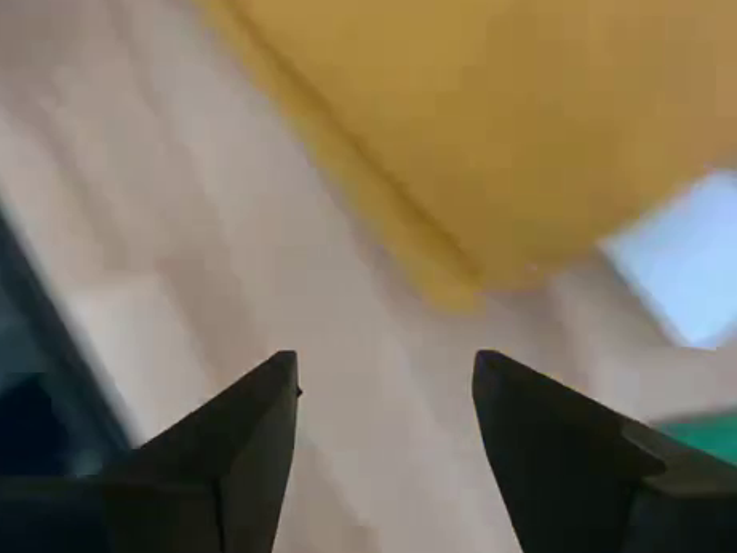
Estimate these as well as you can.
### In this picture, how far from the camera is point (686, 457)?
About 65 millimetres.

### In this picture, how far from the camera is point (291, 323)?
About 154 millimetres.

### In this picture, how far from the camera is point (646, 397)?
About 147 millimetres.

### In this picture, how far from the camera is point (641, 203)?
About 131 millimetres.

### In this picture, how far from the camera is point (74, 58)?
About 146 millimetres.

